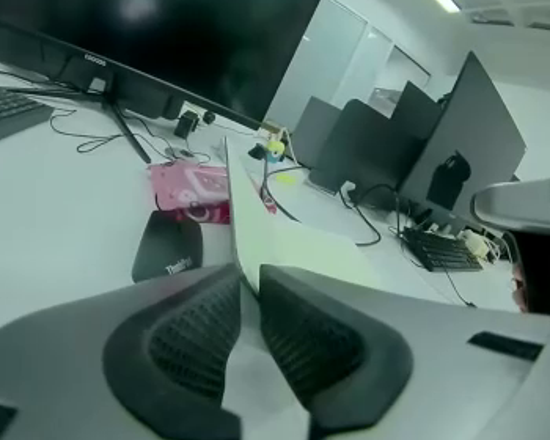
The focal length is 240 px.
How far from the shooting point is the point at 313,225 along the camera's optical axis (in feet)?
1.44

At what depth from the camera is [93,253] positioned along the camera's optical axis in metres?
0.18

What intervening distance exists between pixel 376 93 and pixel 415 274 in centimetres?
355.7

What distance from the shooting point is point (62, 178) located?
0.21 meters

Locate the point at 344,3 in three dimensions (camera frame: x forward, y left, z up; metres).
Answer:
(2.275, -1.035, 2.767)

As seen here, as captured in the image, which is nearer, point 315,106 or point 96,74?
point 96,74

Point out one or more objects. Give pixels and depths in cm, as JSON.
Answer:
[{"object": "notebook", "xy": [329, 255], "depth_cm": 33.3}]

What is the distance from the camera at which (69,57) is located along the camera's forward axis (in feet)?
0.91

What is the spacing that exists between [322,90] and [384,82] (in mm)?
1128

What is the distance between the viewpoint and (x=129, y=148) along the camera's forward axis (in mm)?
324

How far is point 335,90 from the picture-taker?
2.96 meters

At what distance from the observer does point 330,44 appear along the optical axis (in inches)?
101.19

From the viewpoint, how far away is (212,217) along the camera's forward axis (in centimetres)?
28.9

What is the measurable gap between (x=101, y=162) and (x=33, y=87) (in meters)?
0.31

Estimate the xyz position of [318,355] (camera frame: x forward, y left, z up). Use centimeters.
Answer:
(8.5, -1.5, -4.9)

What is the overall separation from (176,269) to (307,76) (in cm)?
324.9

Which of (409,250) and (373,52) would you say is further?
(373,52)
